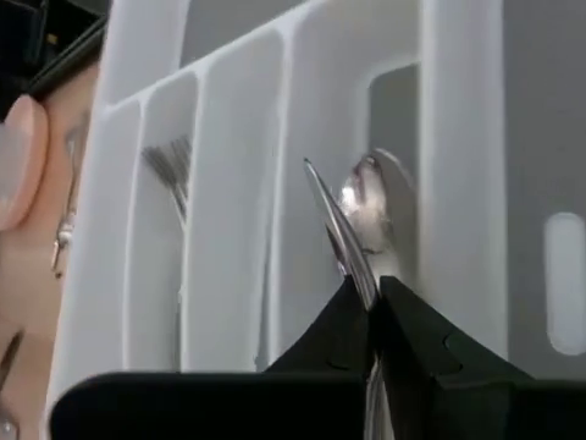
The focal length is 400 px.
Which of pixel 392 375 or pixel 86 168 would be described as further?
pixel 86 168

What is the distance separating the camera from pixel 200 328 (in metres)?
0.183

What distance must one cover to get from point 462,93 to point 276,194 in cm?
7.2

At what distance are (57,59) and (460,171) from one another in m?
0.526

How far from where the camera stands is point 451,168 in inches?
4.51

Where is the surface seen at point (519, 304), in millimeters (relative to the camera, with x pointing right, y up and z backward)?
(71, -27, -117)

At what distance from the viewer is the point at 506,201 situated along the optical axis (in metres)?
0.125

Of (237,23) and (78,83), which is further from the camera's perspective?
(78,83)

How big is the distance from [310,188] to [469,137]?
0.193 ft

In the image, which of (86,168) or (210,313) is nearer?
(210,313)

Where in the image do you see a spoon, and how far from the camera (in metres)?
(368, 201), 0.125 metres

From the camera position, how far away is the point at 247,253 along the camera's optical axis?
20.0cm

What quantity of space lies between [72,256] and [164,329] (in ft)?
0.275

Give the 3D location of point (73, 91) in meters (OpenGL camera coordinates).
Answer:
(-0.258, 0.153, -0.494)

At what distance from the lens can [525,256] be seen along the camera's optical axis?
11.8cm

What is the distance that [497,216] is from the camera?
0.407 ft

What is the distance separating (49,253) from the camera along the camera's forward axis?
45.7 centimetres

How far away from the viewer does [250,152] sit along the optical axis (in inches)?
7.96
